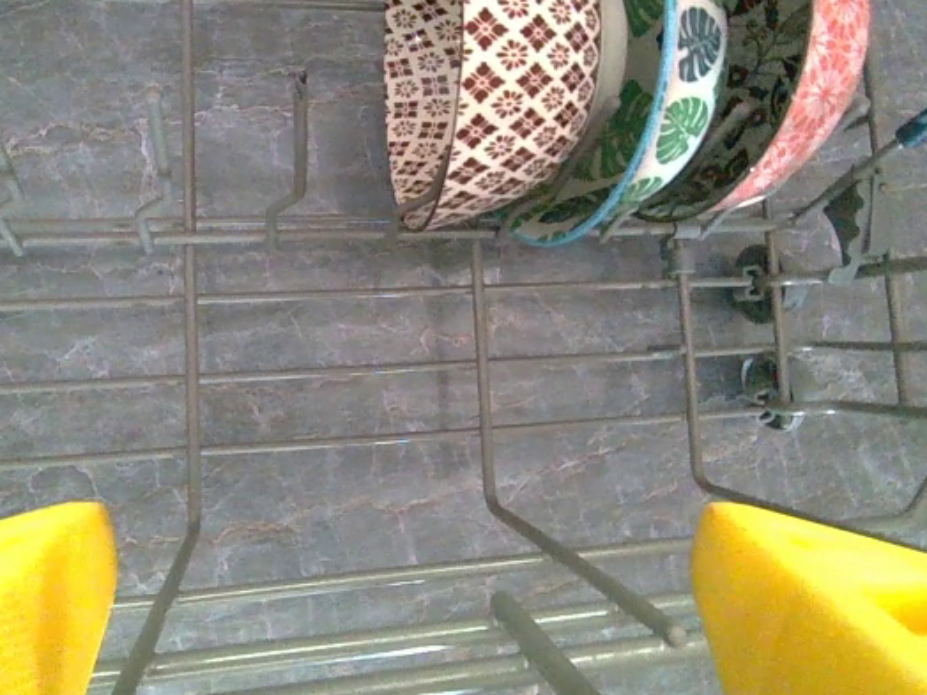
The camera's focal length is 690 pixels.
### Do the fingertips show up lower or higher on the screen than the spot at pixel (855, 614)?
higher

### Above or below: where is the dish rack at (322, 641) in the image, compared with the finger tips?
below

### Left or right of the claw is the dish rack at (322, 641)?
left

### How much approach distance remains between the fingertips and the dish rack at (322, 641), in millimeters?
30 mm

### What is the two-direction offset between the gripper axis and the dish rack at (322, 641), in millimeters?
left by 18 mm; down by 63 mm

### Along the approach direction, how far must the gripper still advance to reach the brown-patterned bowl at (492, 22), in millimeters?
110 mm

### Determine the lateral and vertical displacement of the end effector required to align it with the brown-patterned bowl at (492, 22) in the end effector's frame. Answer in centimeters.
right by 2.1 cm; up by 5.5 cm

